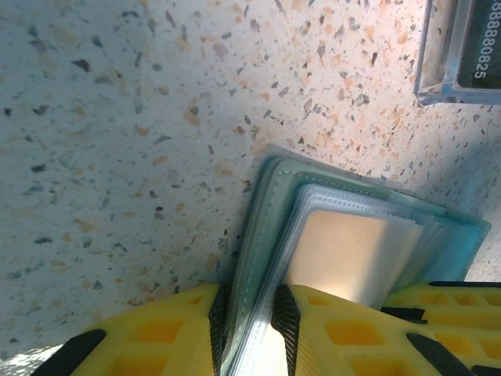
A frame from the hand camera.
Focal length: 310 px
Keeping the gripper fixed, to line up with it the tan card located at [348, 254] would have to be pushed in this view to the left.
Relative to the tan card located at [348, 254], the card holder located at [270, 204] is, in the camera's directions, 28 millimeters to the left, 19 millimeters up and 19 millimeters back.
